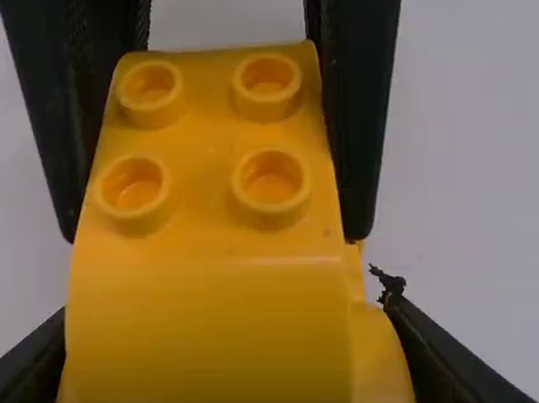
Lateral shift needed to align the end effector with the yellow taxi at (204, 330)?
left by 0.4 cm
